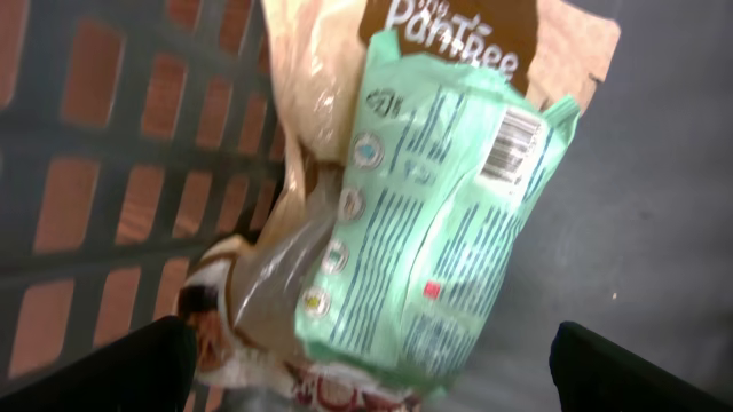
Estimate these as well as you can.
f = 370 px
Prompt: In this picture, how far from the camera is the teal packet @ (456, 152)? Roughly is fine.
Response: Its depth is about 13 cm.

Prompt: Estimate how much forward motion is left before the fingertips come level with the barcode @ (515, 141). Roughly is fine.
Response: 5 cm ahead.

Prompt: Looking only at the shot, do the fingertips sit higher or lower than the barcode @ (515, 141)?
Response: The fingertips are lower in the shot.

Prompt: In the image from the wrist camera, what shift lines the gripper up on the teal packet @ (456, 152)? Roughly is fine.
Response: Move 3 cm right and 3 cm up.

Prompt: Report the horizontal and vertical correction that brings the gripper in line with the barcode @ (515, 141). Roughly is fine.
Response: 5 cm right and 4 cm up to line up with the barcode @ (515, 141).

